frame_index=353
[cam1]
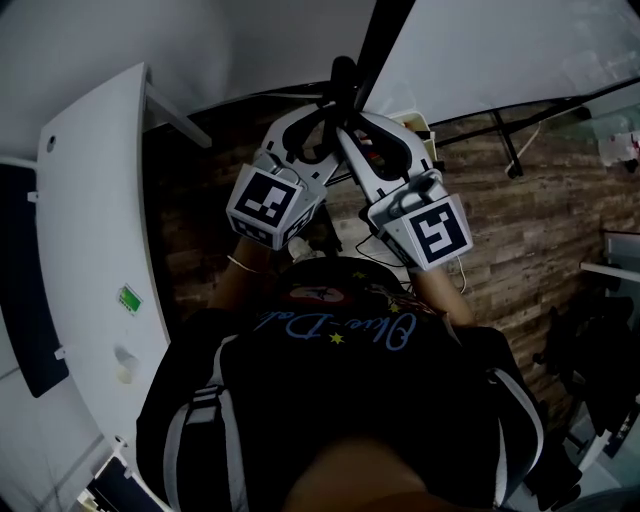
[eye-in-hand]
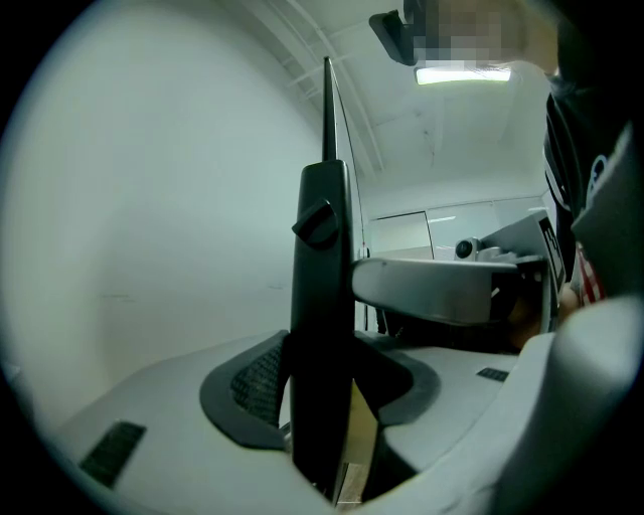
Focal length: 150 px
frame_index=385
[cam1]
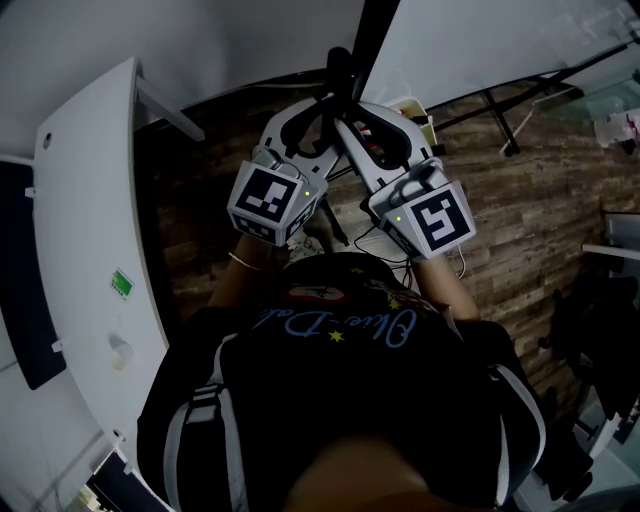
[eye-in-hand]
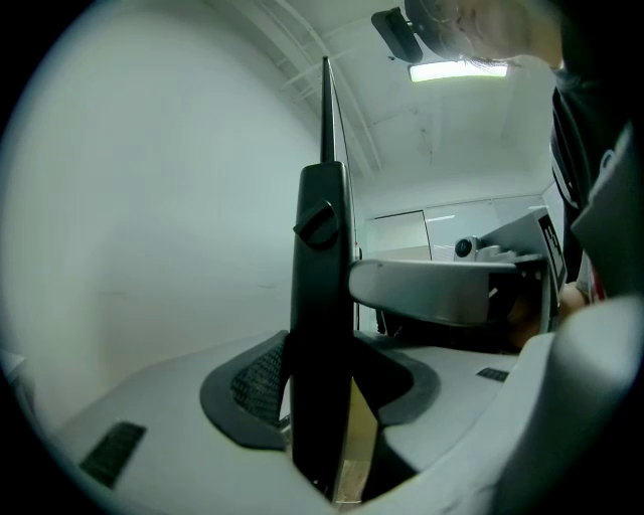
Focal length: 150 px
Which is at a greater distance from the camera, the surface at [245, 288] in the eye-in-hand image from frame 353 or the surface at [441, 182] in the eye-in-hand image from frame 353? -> the surface at [441, 182] in the eye-in-hand image from frame 353
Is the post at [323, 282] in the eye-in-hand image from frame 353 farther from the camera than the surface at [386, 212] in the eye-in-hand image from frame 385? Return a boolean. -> false
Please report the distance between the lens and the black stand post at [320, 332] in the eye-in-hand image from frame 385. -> ~89 millimeters
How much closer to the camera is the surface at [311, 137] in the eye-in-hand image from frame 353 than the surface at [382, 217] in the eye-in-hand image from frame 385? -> 1135 millimeters
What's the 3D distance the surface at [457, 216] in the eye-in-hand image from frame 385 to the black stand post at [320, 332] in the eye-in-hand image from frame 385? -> ~2838 millimeters
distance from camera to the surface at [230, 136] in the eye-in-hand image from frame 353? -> ~588 millimeters
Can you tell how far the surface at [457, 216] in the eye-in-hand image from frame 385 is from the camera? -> ~1865 millimeters
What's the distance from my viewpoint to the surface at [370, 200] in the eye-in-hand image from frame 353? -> ~2625 millimeters
